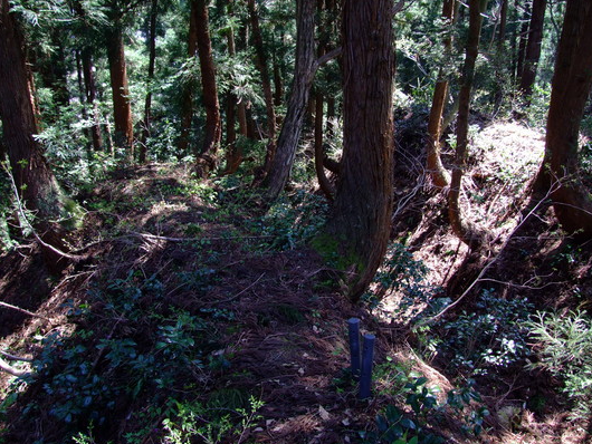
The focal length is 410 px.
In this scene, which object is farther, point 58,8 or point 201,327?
point 58,8

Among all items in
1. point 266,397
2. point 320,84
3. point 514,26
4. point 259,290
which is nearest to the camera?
point 266,397

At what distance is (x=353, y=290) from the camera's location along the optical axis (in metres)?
4.91

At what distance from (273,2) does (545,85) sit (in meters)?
10.4

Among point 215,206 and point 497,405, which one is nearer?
point 497,405

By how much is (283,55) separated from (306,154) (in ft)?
8.89

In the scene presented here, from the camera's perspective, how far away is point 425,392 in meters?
2.50

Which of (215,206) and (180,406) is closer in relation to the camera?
(180,406)

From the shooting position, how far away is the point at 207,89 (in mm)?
9643

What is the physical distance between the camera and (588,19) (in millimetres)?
5988

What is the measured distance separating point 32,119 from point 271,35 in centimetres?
655

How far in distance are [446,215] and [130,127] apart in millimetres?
8289

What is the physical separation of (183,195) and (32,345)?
10.7 feet

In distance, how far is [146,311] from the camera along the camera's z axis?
13.5 feet

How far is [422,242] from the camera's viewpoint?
344 inches

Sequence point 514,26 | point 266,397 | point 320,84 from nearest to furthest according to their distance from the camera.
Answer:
point 266,397 → point 320,84 → point 514,26

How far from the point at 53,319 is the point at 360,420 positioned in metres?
4.55

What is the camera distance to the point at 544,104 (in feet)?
32.1

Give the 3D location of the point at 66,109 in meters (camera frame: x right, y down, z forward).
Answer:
(-4.88, -2.38, 8.74)

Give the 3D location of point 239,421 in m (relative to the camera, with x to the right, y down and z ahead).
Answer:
(-0.39, 1.39, 2.79)

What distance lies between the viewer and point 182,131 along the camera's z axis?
12.0 metres

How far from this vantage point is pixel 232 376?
3185 mm

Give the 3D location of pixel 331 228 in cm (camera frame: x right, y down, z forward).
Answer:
(46, 8, 527)
